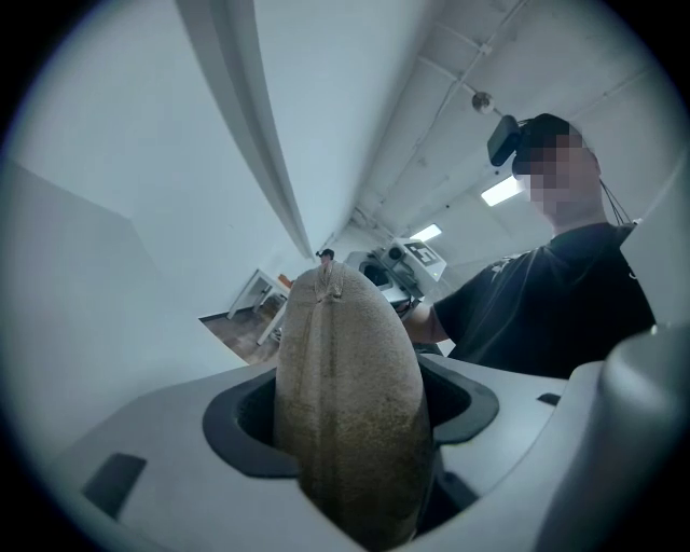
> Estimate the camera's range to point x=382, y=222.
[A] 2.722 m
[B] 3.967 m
[B]
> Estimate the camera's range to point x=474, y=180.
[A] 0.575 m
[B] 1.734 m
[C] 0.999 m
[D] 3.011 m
[B]
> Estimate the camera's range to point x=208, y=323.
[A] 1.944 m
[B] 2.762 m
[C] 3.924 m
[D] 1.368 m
[D]
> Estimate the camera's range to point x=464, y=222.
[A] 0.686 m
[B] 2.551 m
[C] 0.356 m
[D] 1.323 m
[B]
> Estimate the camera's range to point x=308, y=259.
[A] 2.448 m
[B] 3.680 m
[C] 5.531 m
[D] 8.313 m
[B]
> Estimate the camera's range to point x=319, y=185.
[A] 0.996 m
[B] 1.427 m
[B]
